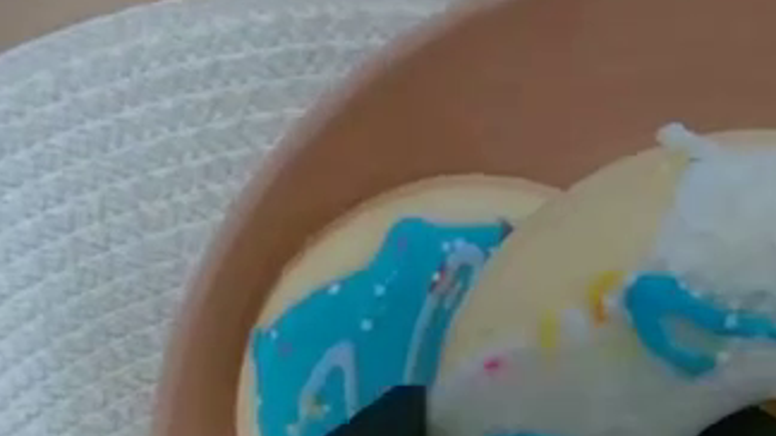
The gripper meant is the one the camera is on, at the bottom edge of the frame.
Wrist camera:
Is the blue-iced donut at <346, 338> further left than the gripper is? Reply YES or NO.

YES.

How far is the pink plate at <679, 53> from where the fingertips are?

About 0.07 meters.

